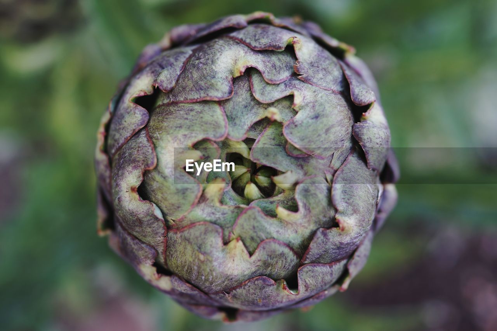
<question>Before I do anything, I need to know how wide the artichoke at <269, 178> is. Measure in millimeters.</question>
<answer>95</answer>
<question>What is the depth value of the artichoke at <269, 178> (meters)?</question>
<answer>0.222</answer>
